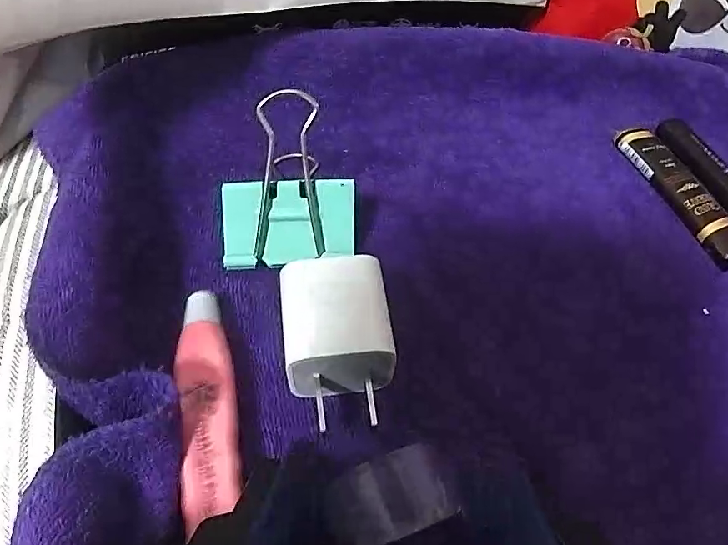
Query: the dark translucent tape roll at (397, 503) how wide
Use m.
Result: Looks like 0.019m.
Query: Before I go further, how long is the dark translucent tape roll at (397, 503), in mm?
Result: It's 31mm long.
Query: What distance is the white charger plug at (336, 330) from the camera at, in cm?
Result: I'd estimate 12.1cm.
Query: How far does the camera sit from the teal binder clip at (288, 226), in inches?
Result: Looks like 5.9in.
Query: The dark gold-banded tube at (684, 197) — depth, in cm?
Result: 18.6cm or so.
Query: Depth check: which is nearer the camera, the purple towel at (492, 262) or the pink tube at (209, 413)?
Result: The pink tube is nearer.
